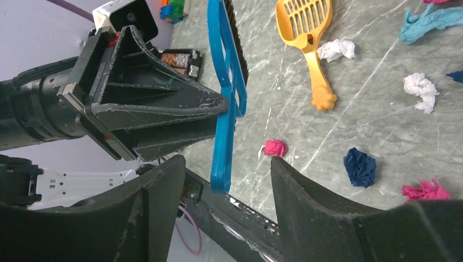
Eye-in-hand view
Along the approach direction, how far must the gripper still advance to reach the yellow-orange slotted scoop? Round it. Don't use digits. Fifteen inches.
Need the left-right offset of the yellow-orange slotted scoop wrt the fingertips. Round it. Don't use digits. Right: five inches.
